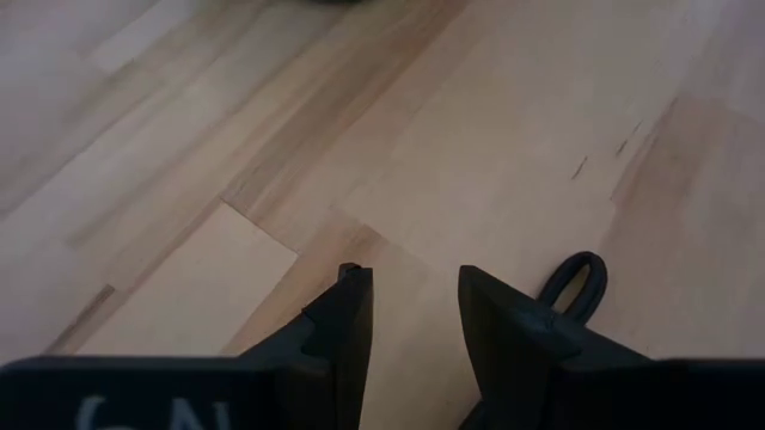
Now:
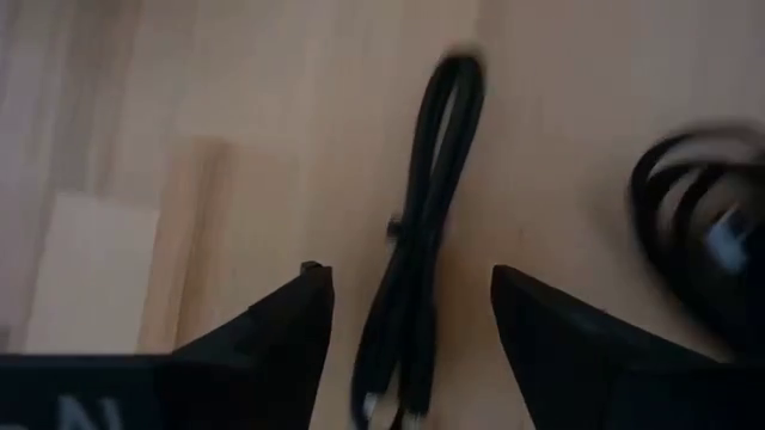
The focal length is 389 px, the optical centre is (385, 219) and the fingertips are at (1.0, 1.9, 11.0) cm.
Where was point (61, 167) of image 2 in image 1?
[239, 187]
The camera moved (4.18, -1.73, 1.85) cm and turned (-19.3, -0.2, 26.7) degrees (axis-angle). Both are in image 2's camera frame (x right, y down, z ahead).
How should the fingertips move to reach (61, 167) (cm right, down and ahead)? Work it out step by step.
In image 1: (239, 187)
Lens distortion: small
With the camera's turn undone = (239, 187) rotated by (19.3, 0.2, -26.7) degrees = (202, 127)
Parallax in x = 202 - 61 = 141 px
Pixels from centre = 202 - 385 = -183 px
Depth = (focal length * move right - pixels from centre * move ahead) / parallax = (389 * 4.18 - (-183) * 1.85) / 141 = (1626.02 - (-338.55)) / 141 = 1964.57 / 141 = 13.9 cm
Right of the camera: about -11.8 cm
Down from the camera: about -1.9 cm
From the fingertips = (right, down, depth) - fingertips = (-11.8, -1.9, 13.9) - (1.0, 1.9, 11.0) = (-12.8, -3.8, 2.9) cm
Between the fingers? no
